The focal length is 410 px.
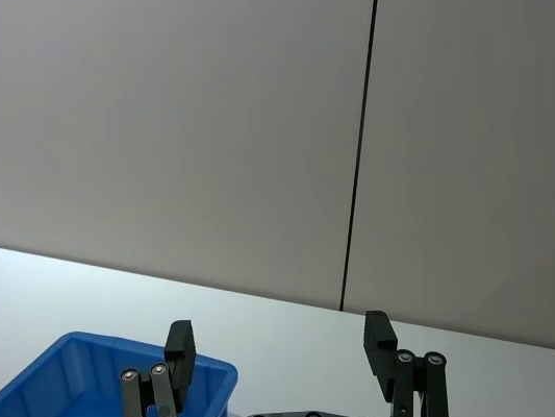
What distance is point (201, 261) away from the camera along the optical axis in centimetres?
61.4

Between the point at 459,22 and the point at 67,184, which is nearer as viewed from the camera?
the point at 459,22

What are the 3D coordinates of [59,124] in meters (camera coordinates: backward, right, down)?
(-0.593, -0.319, -0.123)

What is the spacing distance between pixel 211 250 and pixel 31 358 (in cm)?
26.2

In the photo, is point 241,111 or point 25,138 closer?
point 241,111

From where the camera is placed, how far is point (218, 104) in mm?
525

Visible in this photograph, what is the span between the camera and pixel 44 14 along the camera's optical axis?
0.541m

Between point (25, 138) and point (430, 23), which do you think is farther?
point (25, 138)

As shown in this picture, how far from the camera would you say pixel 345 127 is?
493 mm

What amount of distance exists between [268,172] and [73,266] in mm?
354

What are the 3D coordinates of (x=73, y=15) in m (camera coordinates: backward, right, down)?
(-0.532, -0.266, -0.251)

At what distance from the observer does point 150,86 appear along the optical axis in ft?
1.770

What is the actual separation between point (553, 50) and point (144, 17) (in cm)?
45.5

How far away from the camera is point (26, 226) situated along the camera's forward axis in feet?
2.210

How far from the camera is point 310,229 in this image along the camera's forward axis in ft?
1.807

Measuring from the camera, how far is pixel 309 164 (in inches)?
20.50

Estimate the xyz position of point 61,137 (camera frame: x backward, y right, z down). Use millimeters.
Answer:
(-600, -319, -106)

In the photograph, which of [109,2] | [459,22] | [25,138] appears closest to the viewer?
[459,22]

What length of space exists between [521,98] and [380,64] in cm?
14.9

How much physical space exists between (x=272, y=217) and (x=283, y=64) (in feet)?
0.641

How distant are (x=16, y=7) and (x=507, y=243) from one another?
0.699 meters

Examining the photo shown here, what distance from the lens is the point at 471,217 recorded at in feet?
1.605

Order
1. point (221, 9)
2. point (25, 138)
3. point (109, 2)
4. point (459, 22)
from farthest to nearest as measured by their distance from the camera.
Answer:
1. point (25, 138)
2. point (109, 2)
3. point (221, 9)
4. point (459, 22)
